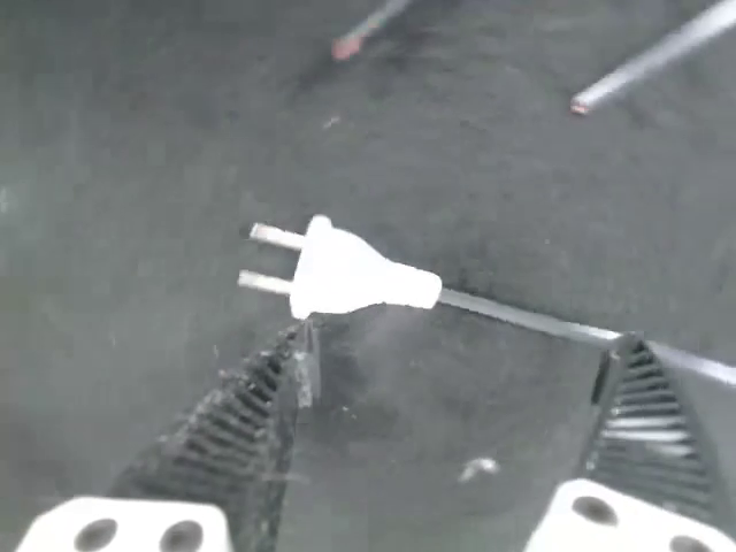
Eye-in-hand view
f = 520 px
Give me the depth of the surface at (x=557, y=465).

193mm

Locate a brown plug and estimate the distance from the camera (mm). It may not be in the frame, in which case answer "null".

null

Quick one: the surface at (x=369, y=35) or the surface at (x=583, y=408), which is farther out from the camera?

the surface at (x=583, y=408)

